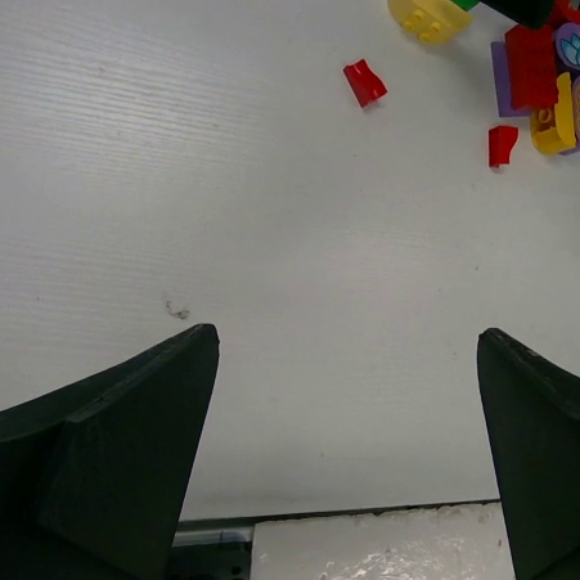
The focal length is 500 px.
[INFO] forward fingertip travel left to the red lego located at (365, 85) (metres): 0.260
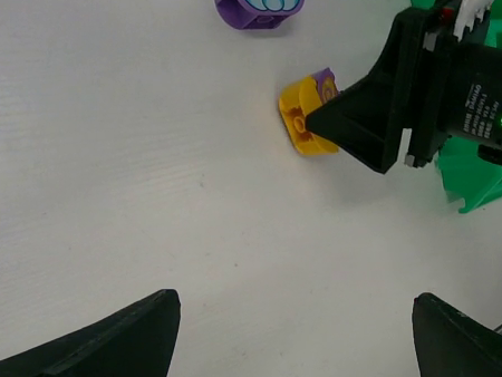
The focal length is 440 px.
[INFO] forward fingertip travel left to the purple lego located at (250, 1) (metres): 0.253
